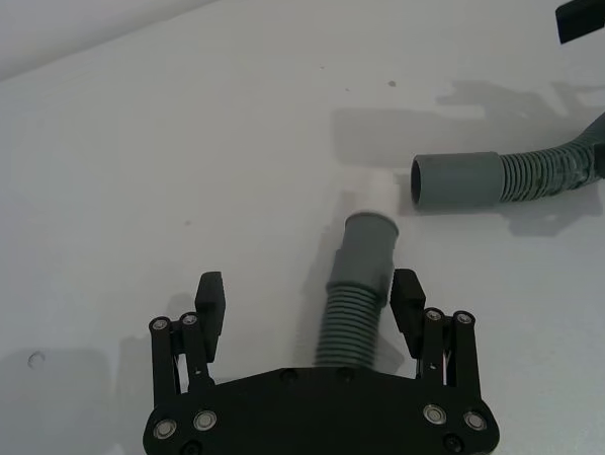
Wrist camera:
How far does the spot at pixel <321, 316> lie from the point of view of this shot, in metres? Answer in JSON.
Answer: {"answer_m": 0.15}
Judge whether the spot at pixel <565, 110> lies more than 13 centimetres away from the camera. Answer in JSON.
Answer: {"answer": true}
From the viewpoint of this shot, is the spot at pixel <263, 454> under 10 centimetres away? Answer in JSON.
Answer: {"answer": true}
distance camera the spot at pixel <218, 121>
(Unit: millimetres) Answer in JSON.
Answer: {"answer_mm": 199}
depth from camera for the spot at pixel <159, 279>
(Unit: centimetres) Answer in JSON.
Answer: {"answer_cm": 15}
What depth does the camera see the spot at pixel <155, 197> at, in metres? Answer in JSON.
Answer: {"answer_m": 0.17}
